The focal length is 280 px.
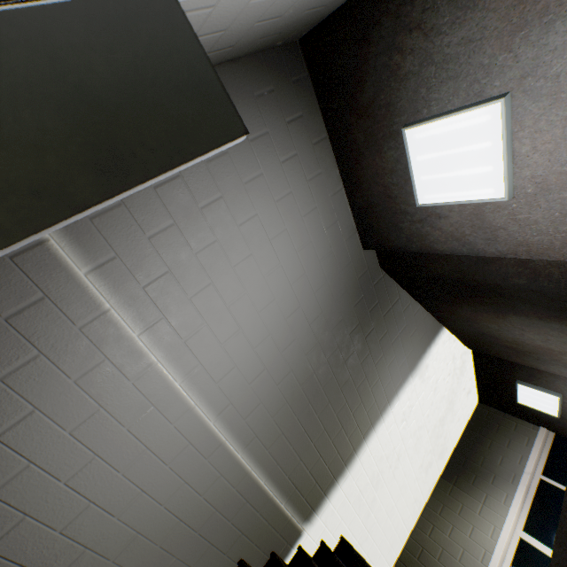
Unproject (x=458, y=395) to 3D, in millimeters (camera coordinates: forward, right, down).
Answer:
(4637, 2862, 1833)

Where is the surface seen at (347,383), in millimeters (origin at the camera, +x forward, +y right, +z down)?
(2727, 618, 959)

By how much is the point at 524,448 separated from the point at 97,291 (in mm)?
6204

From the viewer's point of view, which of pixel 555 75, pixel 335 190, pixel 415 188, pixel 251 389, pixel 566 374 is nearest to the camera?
pixel 555 75

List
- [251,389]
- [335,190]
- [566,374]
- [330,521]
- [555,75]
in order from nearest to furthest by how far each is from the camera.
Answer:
[555,75]
[251,389]
[335,190]
[330,521]
[566,374]

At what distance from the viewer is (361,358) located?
2812 millimetres

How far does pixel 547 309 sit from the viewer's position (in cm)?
213

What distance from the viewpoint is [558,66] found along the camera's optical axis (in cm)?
117

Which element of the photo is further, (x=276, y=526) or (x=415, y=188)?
(x=276, y=526)

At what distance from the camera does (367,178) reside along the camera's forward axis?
2.11m

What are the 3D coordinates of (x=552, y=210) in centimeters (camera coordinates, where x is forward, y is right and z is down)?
(145, 138, -37)

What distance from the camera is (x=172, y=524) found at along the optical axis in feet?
5.90

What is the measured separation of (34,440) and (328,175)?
7.64 ft

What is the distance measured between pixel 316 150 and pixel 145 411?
6.70ft

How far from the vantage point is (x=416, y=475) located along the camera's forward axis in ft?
13.3

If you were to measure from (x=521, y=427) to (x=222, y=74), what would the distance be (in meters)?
6.41

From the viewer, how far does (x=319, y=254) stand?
2252 millimetres

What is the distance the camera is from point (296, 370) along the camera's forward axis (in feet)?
7.47

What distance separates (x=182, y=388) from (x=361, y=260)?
1.80 m

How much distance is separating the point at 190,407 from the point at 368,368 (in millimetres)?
1850

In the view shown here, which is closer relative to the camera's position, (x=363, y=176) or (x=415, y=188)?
(x=415, y=188)

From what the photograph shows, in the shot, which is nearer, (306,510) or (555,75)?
(555,75)

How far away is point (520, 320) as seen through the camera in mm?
2543
